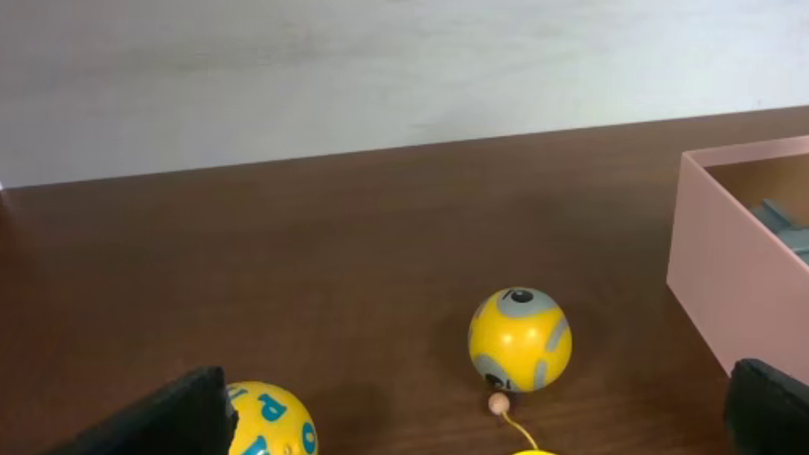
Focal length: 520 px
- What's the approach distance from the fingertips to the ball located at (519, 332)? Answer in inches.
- 5.6 inches
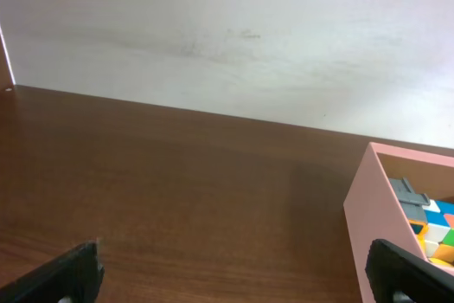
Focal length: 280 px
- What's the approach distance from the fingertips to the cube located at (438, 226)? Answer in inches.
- 6.7 inches
